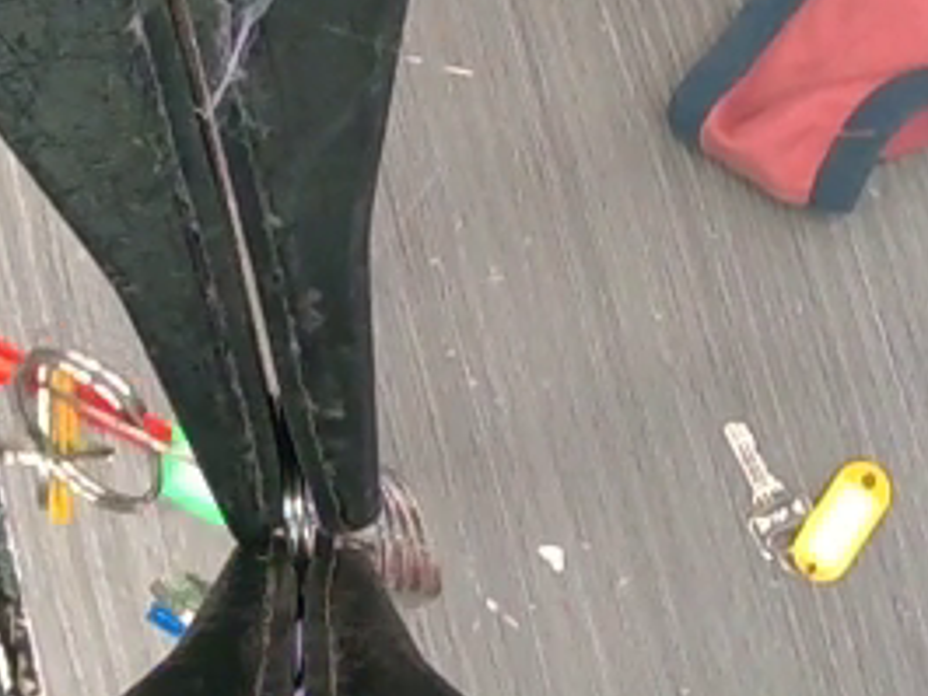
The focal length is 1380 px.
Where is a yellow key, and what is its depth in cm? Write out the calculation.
Location: (842, 522)
Edges: (805, 576), (877, 469)
Span in the image = sqrt((877 - 805)^2 + (576 - 469)^2) = 129 px
Actual span: about 4.8 cm
Distance from the camera = focal length * actual span / span in the image = 1380 * 4.8 / 129 = 51.3 cm
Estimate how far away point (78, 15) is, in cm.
9.1
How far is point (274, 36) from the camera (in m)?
0.096
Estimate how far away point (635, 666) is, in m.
0.496
